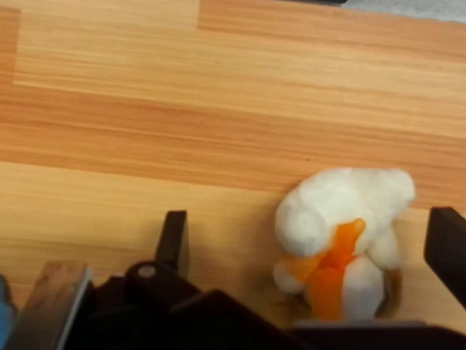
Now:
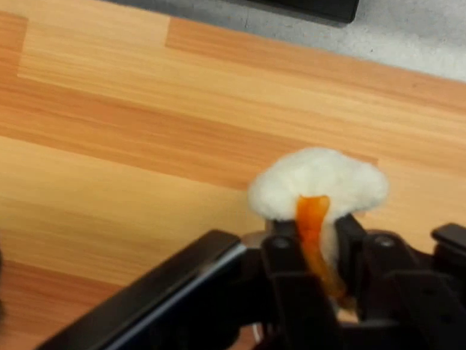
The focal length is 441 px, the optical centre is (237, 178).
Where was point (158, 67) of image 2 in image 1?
[191, 54]
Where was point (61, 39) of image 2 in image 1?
[64, 31]
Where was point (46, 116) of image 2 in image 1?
[56, 131]
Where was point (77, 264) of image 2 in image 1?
hidden
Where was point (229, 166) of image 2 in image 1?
[290, 169]
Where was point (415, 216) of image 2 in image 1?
out of view
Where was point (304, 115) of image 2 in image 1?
[378, 96]
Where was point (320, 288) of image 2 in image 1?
on the gripper
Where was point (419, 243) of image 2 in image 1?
out of view
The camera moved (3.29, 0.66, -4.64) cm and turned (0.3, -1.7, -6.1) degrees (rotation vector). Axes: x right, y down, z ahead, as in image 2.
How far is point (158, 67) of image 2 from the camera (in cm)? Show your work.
Same point in image 1: (191, 54)
Lens distortion: small
With the camera's turn undone = (191, 54) rotated by (-0.3, 1.7, 6.1) degrees = (217, 53)
Shift in x = 217 - 158 = 59 px
Pixels from centre = 217 - 237 = -20 px
Depth = (focal length * move right - pixels from centre * move ahead) / shift = (441 * 3.29 - (-20) * (-4.64)) / 59 = (1450.89 - 92.8) / 59 = 1358.09 / 59 = 23.0 cm
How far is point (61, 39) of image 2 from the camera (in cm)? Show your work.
Same point in image 1: (64, 31)
Lens distortion: small
With the camera's turn undone = (64, 31) rotated by (-0.3, 1.7, 6.1) degrees = (95, 18)
Shift in x = 95 - 61 = 34 px
Pixels from centre = 95 - 237 = -142 px
Depth = (focal length * move right - pixels from centre * move ahead) / shift = (441 * 3.29 - (-142) * (-4.64)) / 34 = (1450.89 - 658.88) / 34 = 792.01 / 34 = 23.3 cm
